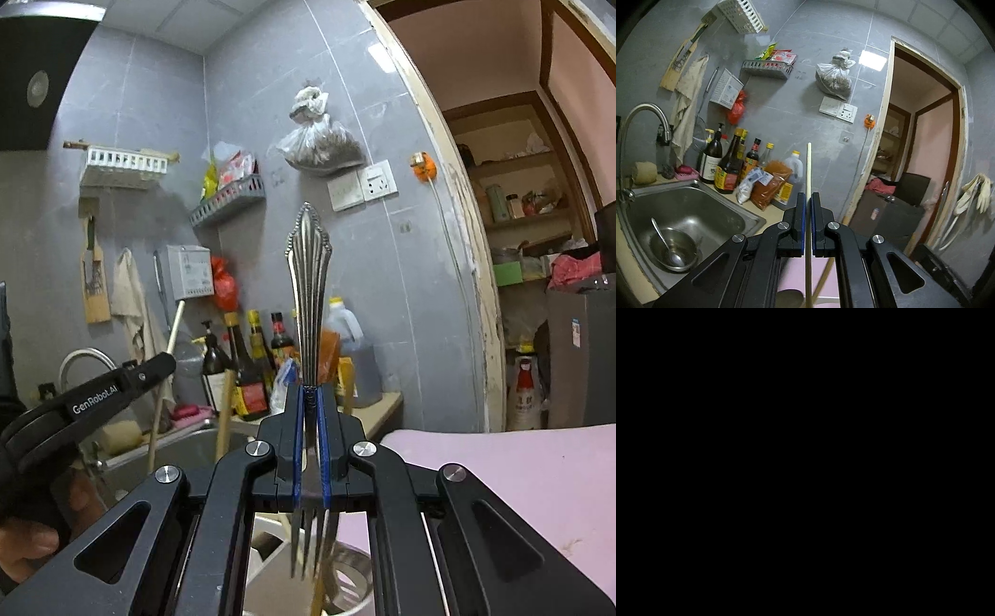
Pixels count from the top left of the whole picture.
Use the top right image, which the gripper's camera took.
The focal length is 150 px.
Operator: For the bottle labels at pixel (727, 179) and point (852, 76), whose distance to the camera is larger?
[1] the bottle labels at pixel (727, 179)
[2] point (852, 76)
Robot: [2] point (852, 76)
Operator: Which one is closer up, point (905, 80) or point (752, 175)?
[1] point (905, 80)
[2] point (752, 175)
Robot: [2] point (752, 175)
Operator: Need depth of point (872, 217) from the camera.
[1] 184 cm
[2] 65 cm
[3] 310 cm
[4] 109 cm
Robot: [4] 109 cm
